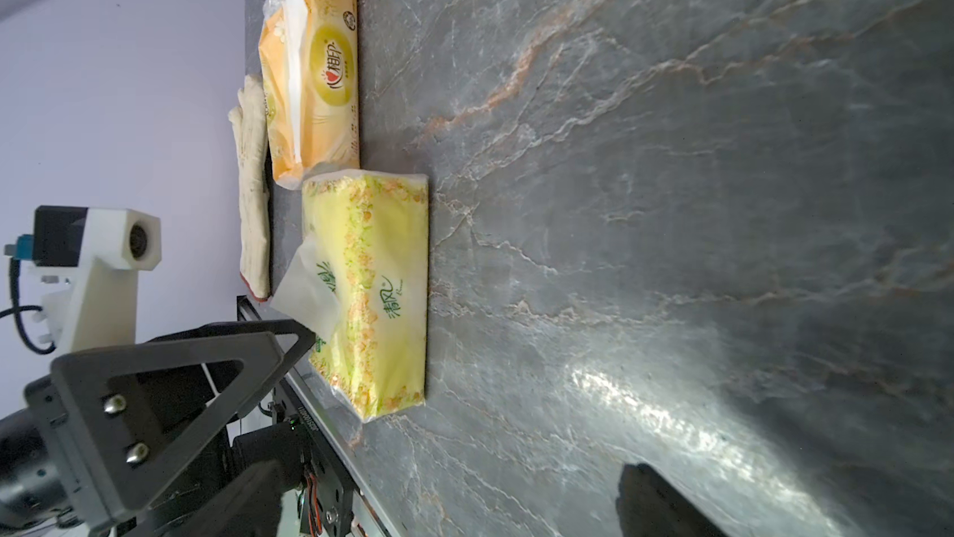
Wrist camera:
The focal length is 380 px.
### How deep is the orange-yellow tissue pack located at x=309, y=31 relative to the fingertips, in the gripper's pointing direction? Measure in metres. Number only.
0.211

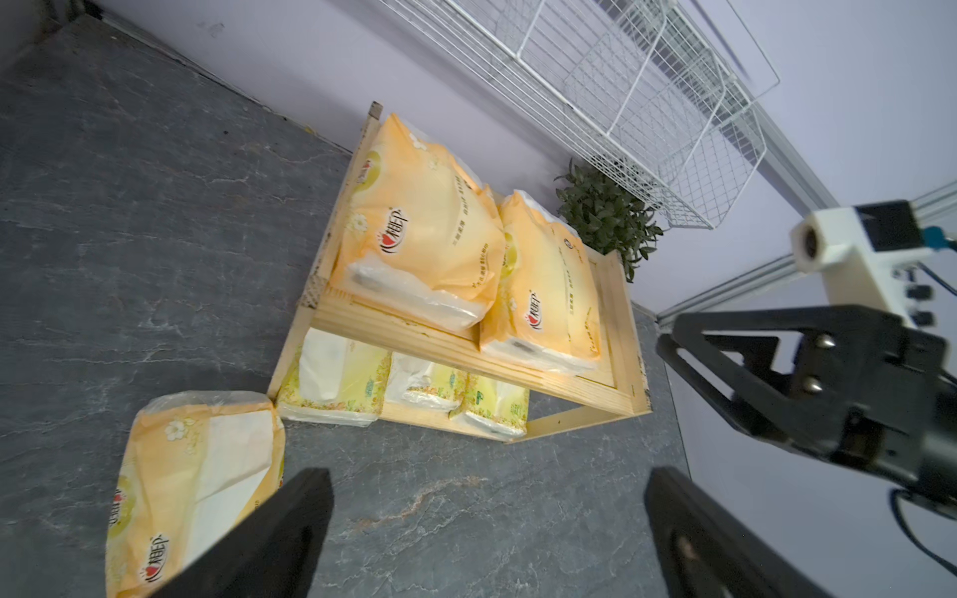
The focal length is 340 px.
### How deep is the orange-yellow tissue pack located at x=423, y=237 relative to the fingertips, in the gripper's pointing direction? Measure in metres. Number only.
0.139

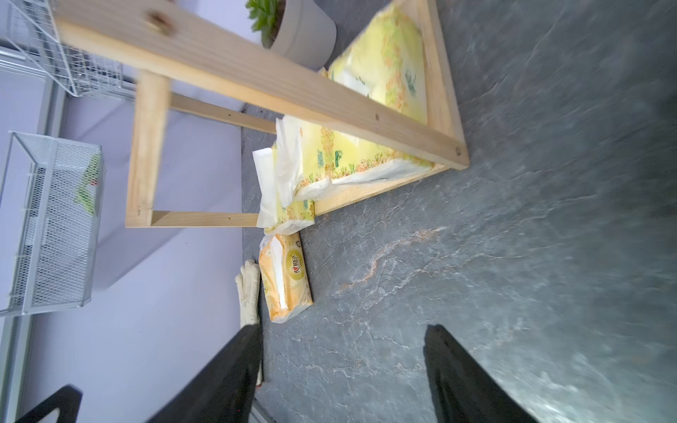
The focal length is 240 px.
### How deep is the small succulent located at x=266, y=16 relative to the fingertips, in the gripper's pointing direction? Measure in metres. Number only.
0.331

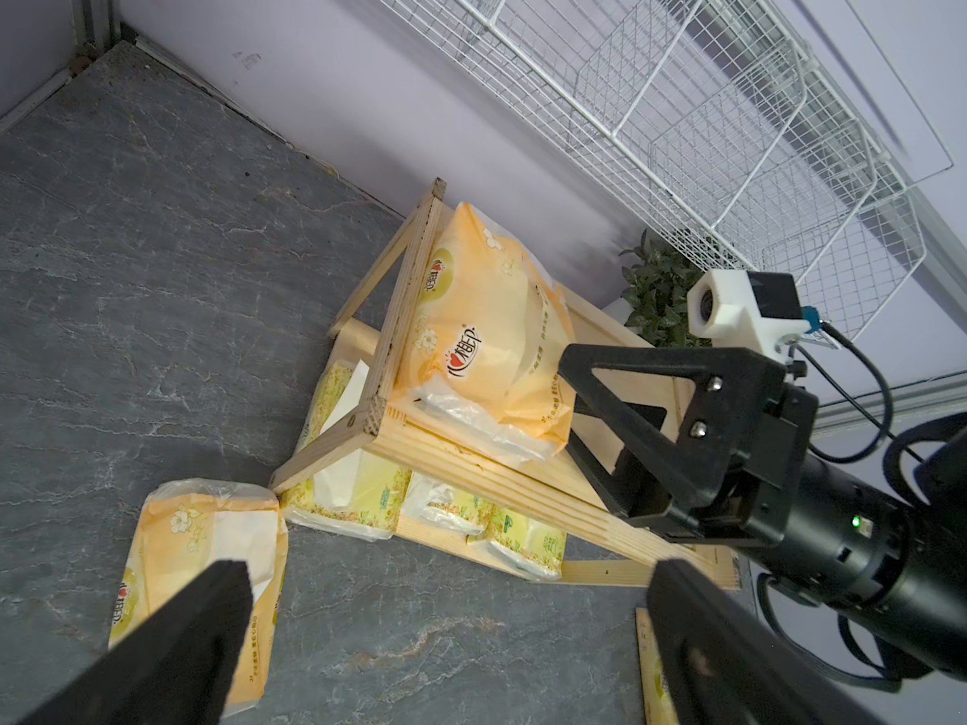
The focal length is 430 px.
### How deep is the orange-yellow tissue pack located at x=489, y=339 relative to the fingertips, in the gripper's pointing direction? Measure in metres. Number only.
0.139

